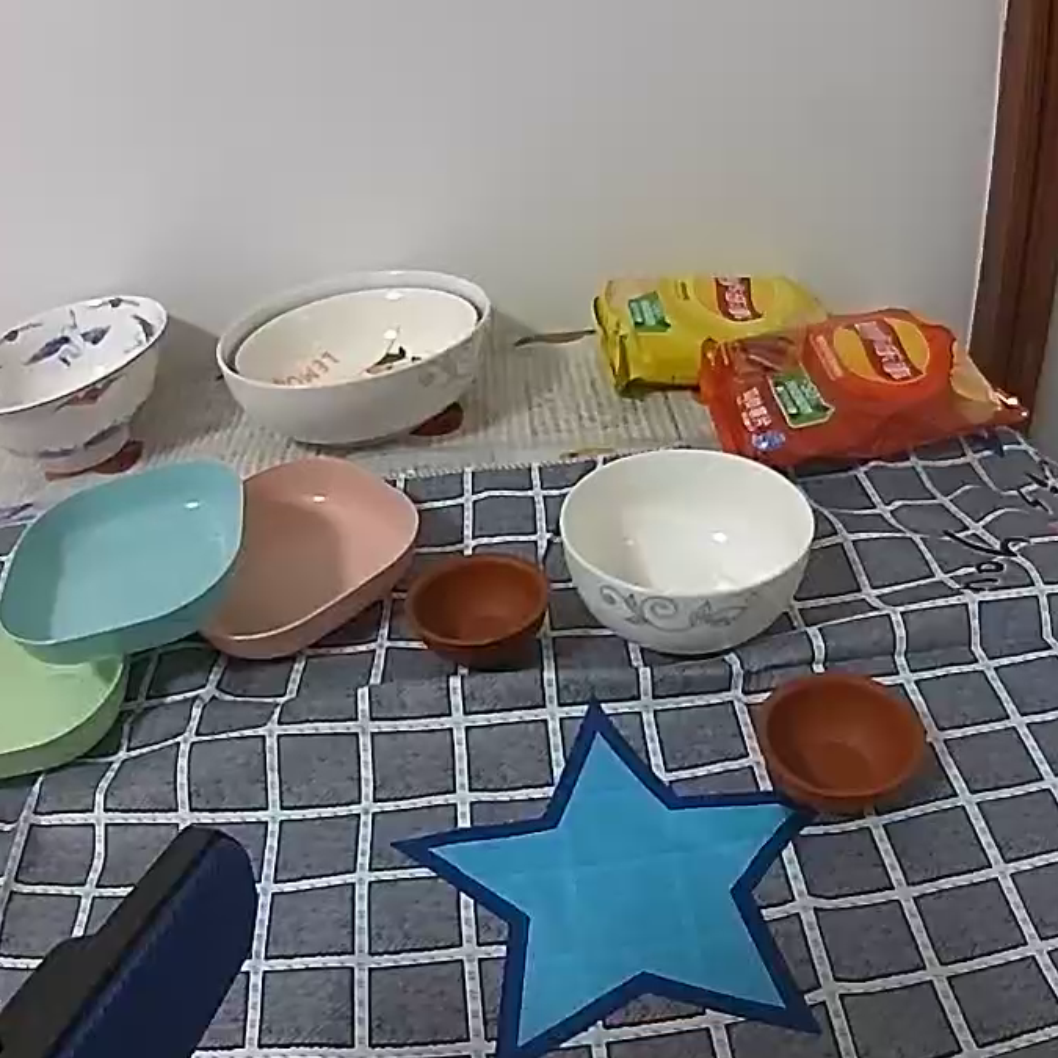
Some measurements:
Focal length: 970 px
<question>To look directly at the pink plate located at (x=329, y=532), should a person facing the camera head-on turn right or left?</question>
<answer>right</answer>
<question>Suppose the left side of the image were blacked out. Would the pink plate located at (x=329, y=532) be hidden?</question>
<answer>yes</answer>
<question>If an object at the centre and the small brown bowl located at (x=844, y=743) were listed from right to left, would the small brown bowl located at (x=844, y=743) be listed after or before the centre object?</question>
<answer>before</answer>
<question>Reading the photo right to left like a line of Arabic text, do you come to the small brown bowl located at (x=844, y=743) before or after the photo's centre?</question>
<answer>before</answer>
